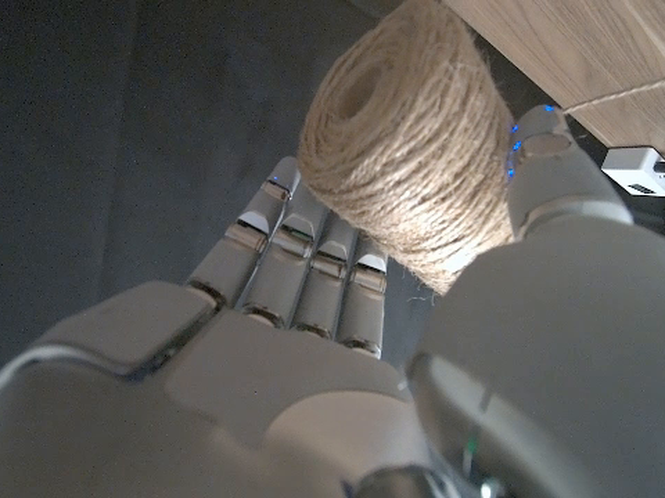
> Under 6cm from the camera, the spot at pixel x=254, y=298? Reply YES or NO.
NO
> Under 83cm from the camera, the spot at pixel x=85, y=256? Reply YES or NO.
YES
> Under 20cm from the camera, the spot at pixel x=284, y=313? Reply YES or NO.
YES
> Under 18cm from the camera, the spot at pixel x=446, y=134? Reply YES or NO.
YES
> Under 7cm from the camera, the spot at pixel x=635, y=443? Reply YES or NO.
YES
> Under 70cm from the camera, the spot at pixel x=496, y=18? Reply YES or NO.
YES
